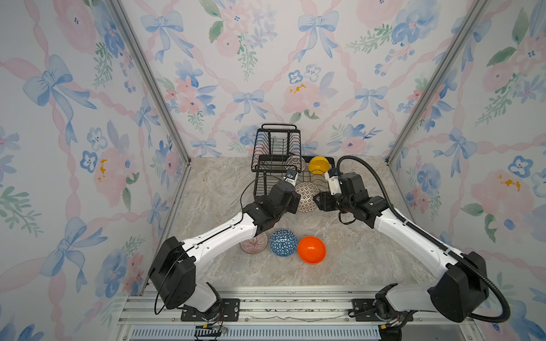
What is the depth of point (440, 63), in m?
0.859
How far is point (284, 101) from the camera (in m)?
1.000
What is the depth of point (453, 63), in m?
0.829
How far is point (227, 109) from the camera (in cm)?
102.3
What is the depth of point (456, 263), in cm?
42.8
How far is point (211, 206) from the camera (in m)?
1.036
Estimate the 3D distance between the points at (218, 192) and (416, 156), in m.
1.004
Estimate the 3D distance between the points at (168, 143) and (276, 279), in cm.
84.0
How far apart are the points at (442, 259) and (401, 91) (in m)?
0.799
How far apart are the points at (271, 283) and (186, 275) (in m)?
0.486
